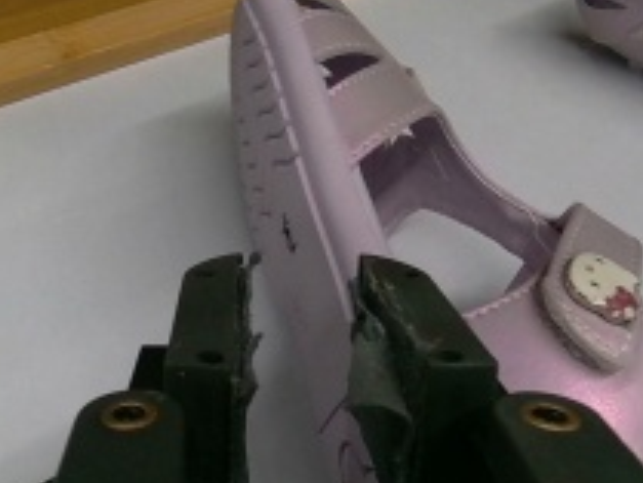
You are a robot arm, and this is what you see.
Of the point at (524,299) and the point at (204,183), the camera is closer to the point at (524,299).
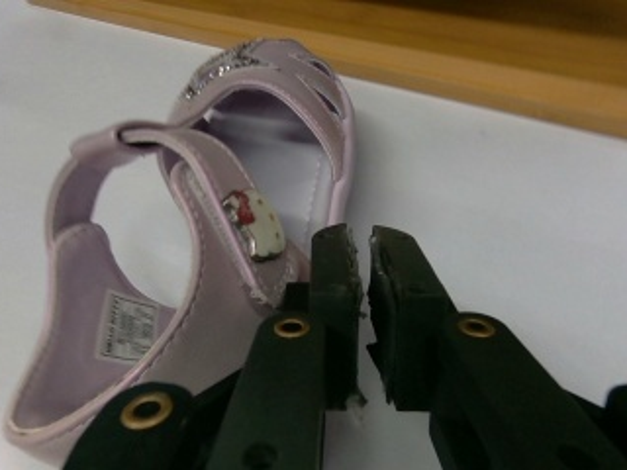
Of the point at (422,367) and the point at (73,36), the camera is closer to the point at (422,367).
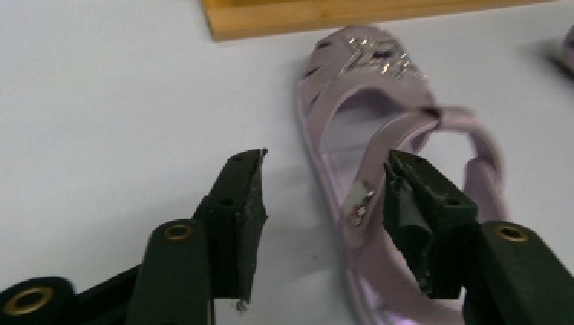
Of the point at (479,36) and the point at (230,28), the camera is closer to the point at (230,28).
